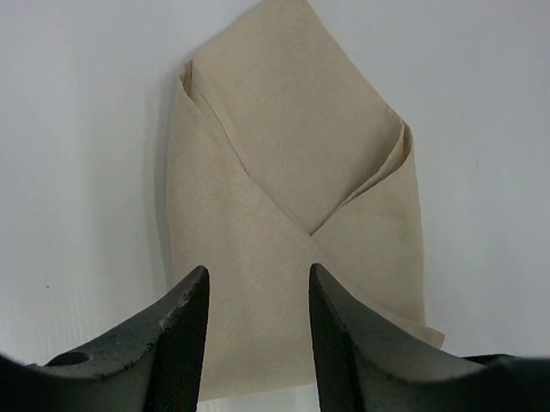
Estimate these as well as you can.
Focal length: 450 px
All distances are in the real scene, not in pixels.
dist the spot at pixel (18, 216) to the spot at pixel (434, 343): 35 centimeters.
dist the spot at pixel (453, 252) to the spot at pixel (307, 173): 18 centimeters.
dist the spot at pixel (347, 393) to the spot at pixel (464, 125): 47 centimeters.
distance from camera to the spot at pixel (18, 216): 28 centimeters.
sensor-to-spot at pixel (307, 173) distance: 38 centimeters.
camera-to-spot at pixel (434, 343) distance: 40 centimeters.
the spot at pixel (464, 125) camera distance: 49 centimeters.
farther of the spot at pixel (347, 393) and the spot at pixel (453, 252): The spot at pixel (453, 252).
